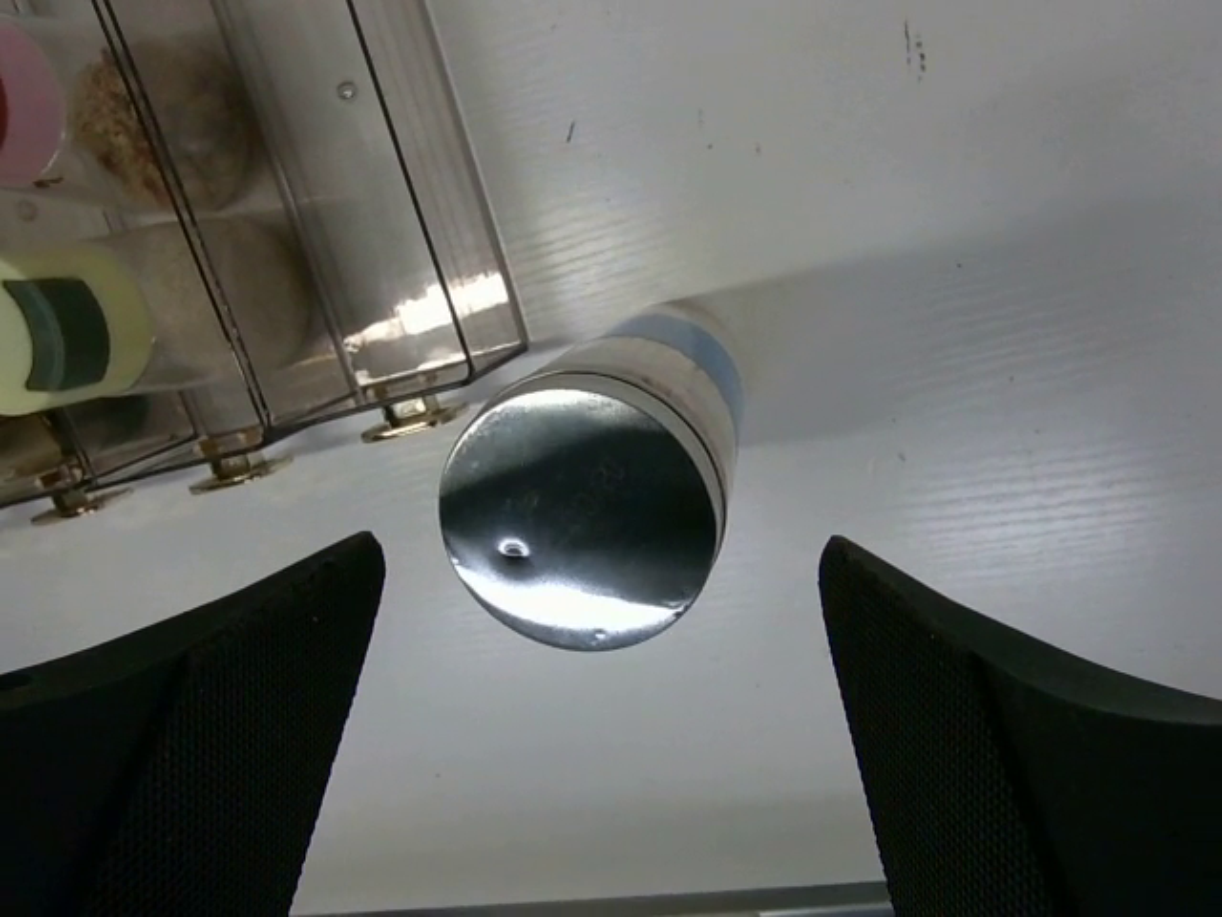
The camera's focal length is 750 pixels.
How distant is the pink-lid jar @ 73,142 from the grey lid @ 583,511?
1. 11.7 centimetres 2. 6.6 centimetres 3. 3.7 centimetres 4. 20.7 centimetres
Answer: 4.
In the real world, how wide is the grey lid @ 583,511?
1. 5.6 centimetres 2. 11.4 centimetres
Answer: 1.
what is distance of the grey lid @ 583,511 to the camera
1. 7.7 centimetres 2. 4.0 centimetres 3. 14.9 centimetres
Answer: 3.
